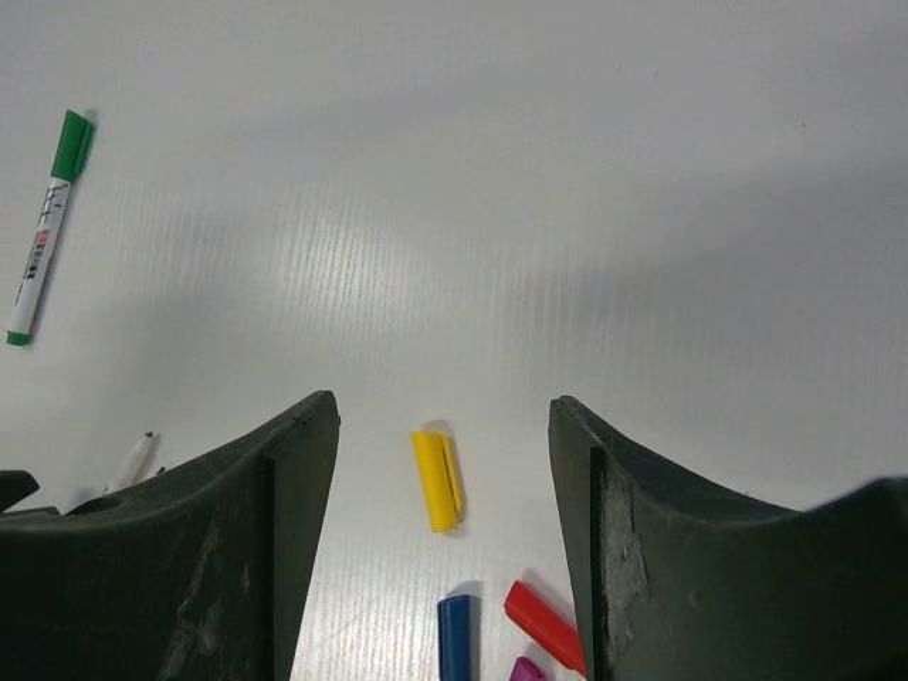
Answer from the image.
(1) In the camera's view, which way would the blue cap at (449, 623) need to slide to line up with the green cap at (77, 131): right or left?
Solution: left
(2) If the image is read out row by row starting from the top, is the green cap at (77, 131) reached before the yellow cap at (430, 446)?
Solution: yes
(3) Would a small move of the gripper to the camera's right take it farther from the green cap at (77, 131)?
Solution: yes
